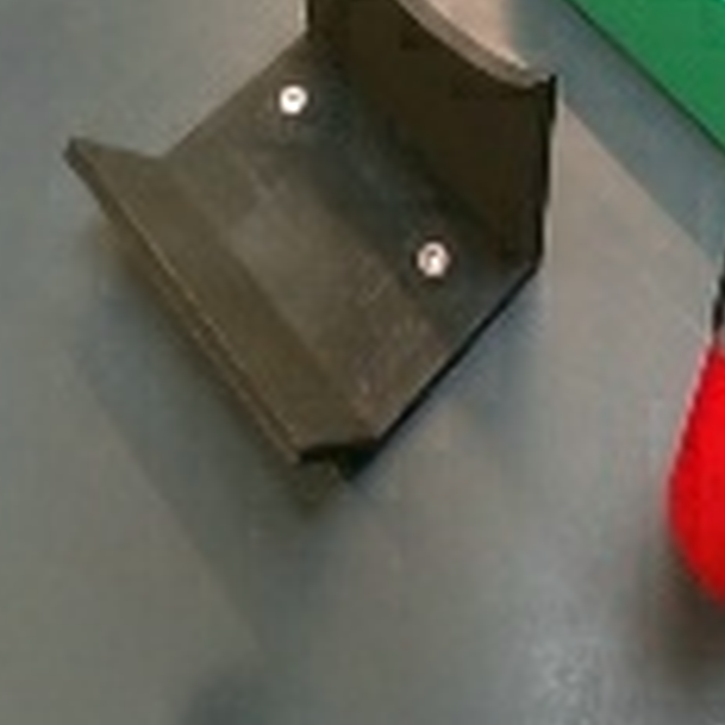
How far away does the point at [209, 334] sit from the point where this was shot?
29.9 cm
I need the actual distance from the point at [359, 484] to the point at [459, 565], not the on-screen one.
3.8 cm
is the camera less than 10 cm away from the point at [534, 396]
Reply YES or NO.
NO
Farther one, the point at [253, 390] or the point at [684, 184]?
the point at [684, 184]
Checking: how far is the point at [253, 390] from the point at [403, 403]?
5.3 cm
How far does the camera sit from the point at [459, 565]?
30.2 cm
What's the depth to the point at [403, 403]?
31.7 cm
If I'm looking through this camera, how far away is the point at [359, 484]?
31.5 cm
